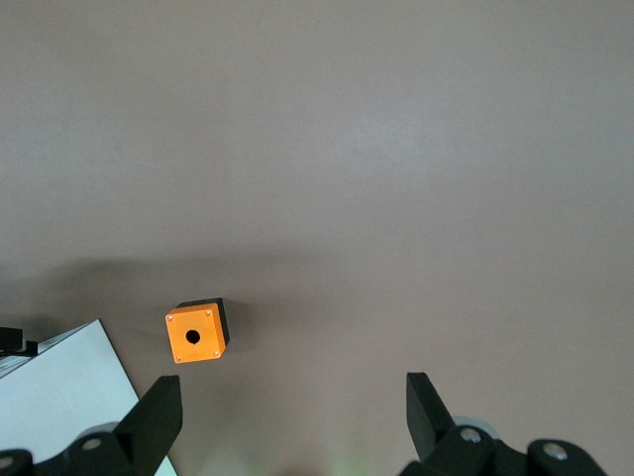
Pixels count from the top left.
Input: Find the distance between the point at [284, 343] and the point at [173, 117]. In centimeters, please.
Output: about 40.1 centimetres
Input: Work out how far the point at [499, 84] is from the camera's viewpoint. In centimeters, please.
Output: about 57.6 centimetres
Input: Taking depth into account, what's the distance between the square orange holed box seen at [196, 334] and the point at [483, 290] (centimeters)?
Output: about 46.2 centimetres
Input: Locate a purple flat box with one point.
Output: not in this picture
